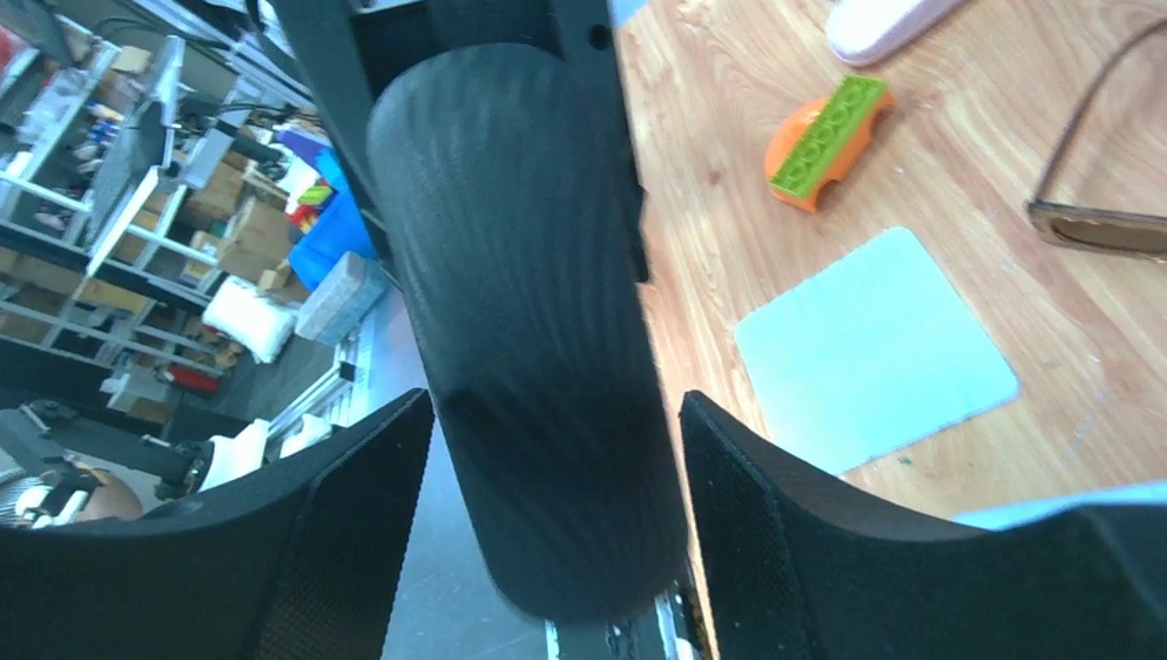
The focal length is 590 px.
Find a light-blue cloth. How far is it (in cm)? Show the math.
Location: (877, 367)
Opposite edges: (770, 424), (963, 305)
Apparent span = sqrt((963 - 770)^2 + (424 - 305)^2) = 227 px
True span: about 13.7 cm
Distance from the camera = focal length * true span / apparent span = 590 * 13.7 / 227 = 35.6 cm
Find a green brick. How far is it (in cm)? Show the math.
Location: (844, 113)
Opposite edges: (784, 193), (871, 77)
Apparent span = sqrt((871 - 784)^2 + (193 - 77)^2) = 145 px
True span: about 9.9 cm
Distance from the camera = focal length * true span / apparent span = 590 * 9.9 / 145 = 40.3 cm
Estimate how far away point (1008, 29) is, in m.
0.393
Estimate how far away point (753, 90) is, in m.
0.544
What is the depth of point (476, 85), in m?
0.137
